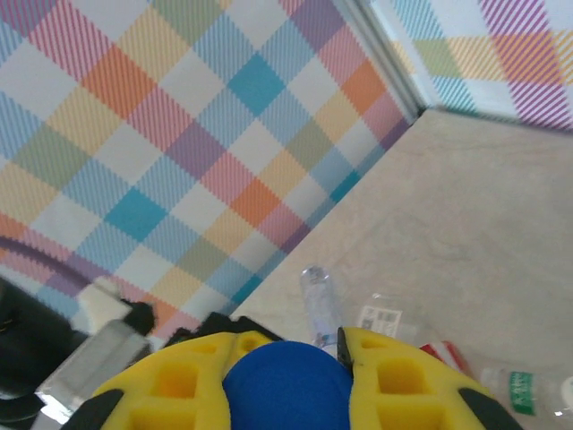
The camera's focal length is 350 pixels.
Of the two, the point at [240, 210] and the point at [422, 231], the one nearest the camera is the point at [422, 231].
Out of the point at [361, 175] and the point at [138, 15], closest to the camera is the point at [138, 15].
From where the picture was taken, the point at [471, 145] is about 0.634 metres away.
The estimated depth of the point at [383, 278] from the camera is 0.590 metres.
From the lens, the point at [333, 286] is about 0.646 metres away.
